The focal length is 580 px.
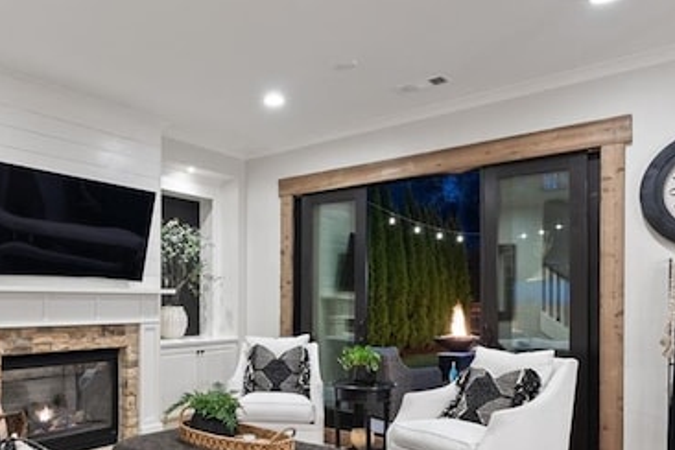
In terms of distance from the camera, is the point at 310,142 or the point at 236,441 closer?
the point at 236,441

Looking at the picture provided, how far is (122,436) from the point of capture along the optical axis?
4482mm

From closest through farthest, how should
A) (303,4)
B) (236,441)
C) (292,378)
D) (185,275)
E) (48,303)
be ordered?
(236,441) → (303,4) → (48,303) → (292,378) → (185,275)

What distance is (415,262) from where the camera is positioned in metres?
7.40

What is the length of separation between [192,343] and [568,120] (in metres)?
3.62

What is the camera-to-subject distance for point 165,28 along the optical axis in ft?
11.4

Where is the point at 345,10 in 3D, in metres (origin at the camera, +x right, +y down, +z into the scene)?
(0.02, -1.18, 3.42)

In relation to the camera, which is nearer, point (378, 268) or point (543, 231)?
point (543, 231)

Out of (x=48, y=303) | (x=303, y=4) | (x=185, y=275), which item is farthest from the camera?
(x=185, y=275)

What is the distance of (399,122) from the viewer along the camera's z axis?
5353mm

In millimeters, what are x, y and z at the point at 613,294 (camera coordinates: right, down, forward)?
(1822, 490, 4218)

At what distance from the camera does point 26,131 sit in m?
4.04

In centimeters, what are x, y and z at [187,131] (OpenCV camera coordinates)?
(-145, -88, 550)

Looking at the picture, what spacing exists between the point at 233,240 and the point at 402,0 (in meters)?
3.44

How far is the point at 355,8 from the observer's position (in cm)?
340

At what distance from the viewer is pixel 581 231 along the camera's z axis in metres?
4.48

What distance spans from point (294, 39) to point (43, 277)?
2.47 metres

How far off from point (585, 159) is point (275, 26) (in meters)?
2.44

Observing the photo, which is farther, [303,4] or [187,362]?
[187,362]

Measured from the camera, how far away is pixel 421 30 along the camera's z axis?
3730mm

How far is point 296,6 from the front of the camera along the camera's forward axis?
3.33 metres

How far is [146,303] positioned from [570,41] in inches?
143

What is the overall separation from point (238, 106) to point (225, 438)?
2888mm
